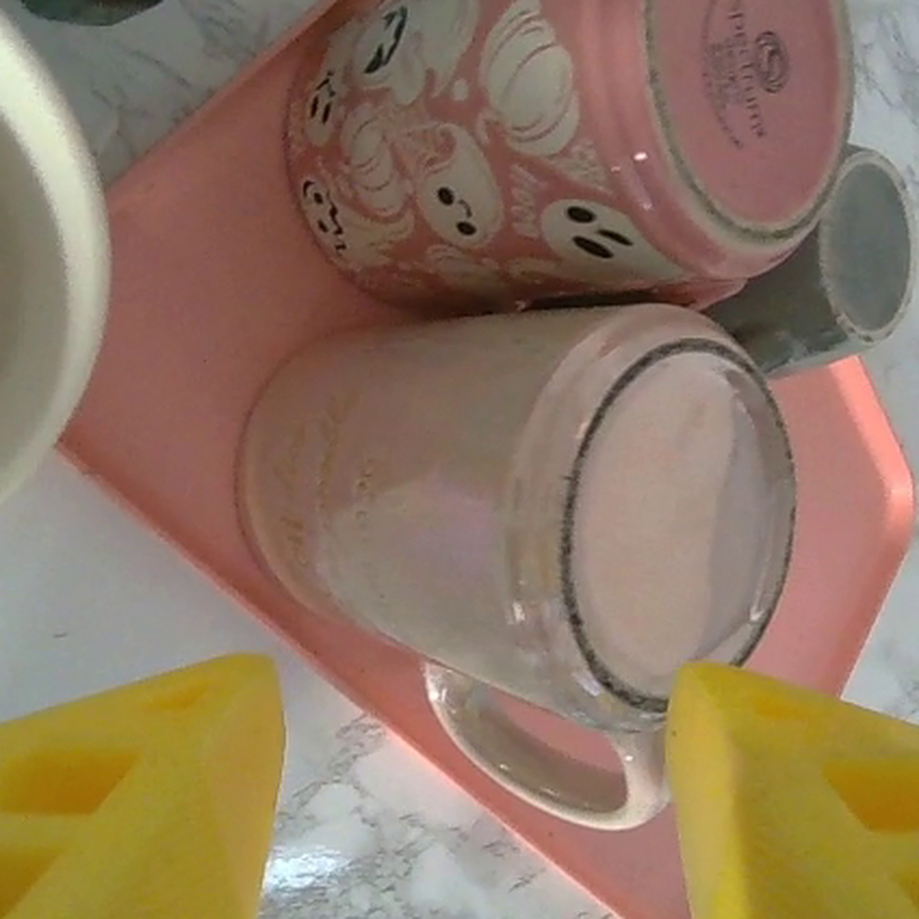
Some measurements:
**Looking at this image, which object is farther from the gripper's fingertips: the pumpkin-patterned mug at <516, 96> or the pale pink mug at <408, 508>?
a. the pale pink mug b. the pumpkin-patterned mug**
b

**The pink tray at <191, 291> is where the pale pink mug at <408, 508> has to end up. Which way does it move, left or right?
a. left b. right**
a

**In the image, does the pumpkin-patterned mug at <516, 96> appear up or down from the pink tray at <191, 291>?
a. down b. up**
b

